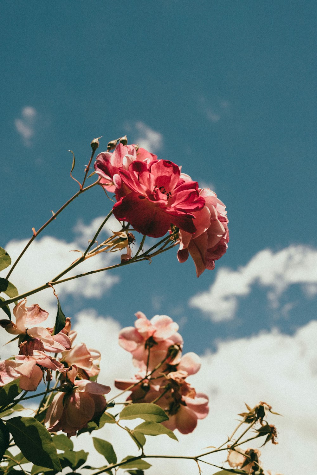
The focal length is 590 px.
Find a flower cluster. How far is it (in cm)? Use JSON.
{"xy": [164, 203], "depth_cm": 41.4}
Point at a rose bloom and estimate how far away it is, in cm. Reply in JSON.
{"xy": [156, 198], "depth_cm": 41.5}
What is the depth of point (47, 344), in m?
0.449
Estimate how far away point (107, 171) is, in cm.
45.3
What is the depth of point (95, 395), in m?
0.458
